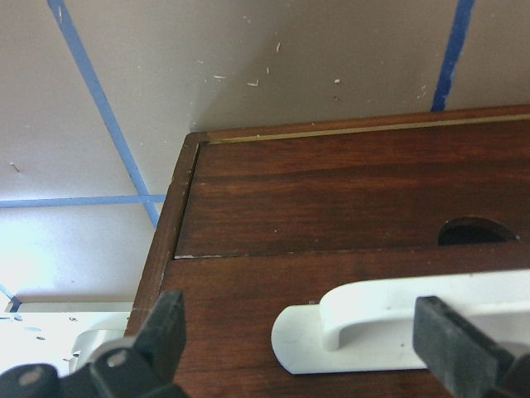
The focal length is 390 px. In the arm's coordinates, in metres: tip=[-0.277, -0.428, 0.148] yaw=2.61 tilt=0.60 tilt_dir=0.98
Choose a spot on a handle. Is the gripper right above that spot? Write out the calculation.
Handle: pixel (397, 327)
Going straight down, the gripper lands at: (299, 92)
Error right in the picture ≈ 0.041 m
Error up in the picture ≈ -0.010 m
Picture right, in the arm's axes = (cos(yaw), sin(yaw)) = (cos(2.61), sin(2.61)) = (-0.862, 0.507)
Picture up, in the arm's axes = (-sin(yaw), cos(yaw)) = (-0.507, -0.862)
Move = error right × picture right + error up × picture up = 0.041 × (-0.862, 0.507) + (-0.010) × (-0.507, -0.862) = (-0.030, 0.029) m
New position = tip + move = (-0.277, -0.428) + (-0.030, 0.029) = (-0.307, -0.399) m
Length of the move = √((-0.030)² + 0.029²) = 0.042 m
Lined up (within 0.02 m)? 0.042 ≥ 0.02, so no
